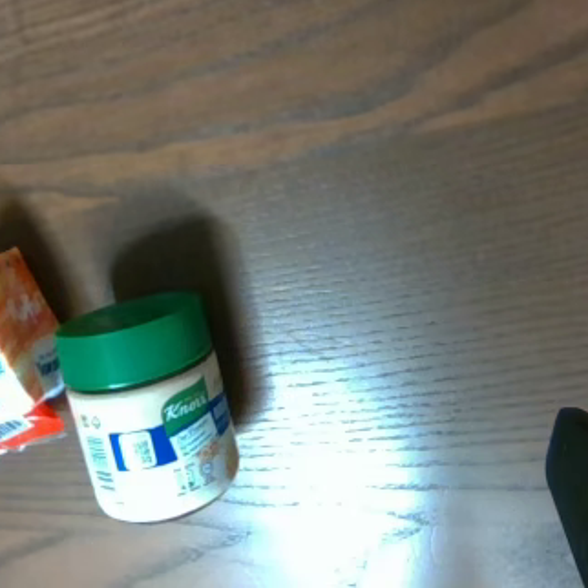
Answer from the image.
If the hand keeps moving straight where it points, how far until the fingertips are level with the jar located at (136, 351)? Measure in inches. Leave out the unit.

4.8

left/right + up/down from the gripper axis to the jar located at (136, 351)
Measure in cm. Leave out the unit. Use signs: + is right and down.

[-3.9, 5.8]

